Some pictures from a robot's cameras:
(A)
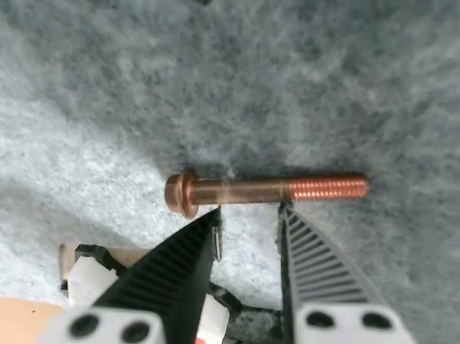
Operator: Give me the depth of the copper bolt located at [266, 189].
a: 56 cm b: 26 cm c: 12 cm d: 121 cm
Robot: c
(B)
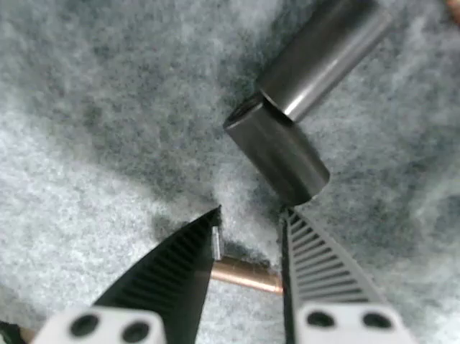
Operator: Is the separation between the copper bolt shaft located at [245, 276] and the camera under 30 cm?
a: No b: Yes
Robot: b
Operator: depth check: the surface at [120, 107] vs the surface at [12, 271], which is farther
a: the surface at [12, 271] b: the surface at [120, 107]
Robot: a
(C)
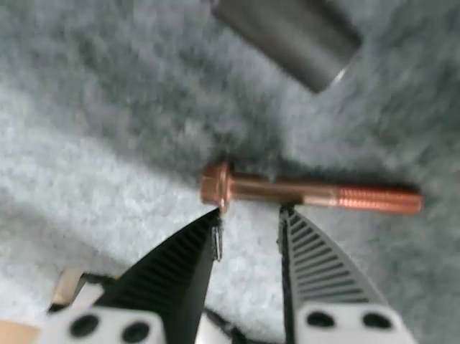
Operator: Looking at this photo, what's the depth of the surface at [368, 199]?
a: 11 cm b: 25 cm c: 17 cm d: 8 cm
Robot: a
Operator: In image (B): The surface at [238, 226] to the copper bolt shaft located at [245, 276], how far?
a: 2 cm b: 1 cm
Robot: a
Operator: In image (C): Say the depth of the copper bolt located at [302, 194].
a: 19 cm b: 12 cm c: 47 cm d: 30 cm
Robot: b
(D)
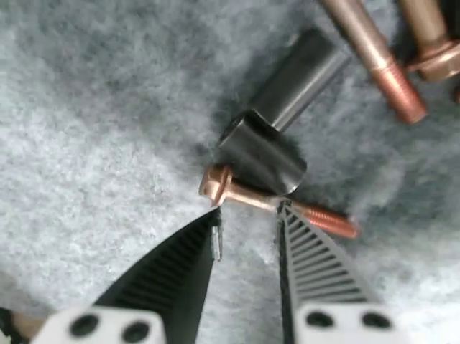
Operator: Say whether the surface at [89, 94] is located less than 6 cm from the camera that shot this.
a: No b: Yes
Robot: a
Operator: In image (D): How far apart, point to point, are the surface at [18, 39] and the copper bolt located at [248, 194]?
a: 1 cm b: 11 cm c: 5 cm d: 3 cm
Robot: b
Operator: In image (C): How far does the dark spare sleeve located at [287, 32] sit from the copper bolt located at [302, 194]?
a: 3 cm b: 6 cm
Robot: b
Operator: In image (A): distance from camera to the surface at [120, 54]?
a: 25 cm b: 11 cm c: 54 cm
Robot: b
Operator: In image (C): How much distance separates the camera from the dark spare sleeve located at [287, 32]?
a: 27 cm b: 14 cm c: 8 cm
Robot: c
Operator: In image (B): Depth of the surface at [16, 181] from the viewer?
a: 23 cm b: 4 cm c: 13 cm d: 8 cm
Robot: c
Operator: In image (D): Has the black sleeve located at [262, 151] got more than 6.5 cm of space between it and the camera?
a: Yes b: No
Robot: a
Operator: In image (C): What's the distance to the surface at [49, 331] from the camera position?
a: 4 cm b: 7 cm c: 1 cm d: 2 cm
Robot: b
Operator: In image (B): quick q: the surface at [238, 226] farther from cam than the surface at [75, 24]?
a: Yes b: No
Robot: a
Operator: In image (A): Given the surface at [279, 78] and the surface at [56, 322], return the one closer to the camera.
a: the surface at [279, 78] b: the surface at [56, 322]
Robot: b
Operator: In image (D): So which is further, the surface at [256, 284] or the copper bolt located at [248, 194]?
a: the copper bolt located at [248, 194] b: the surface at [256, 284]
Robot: b
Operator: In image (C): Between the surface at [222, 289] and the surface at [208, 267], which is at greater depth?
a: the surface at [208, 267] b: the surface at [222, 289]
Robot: b
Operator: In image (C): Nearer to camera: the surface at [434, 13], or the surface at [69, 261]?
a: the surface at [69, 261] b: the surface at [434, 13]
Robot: b
